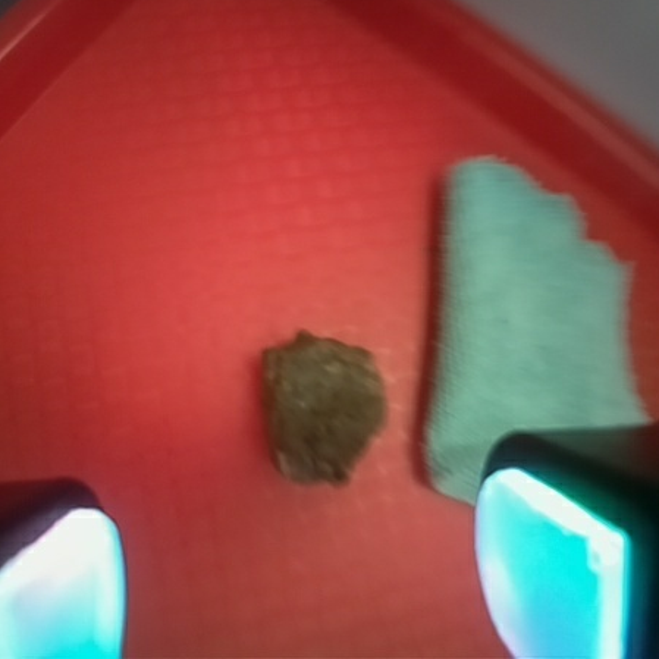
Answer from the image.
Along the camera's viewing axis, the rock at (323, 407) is 12 cm out.
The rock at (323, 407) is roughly 3 cm across.
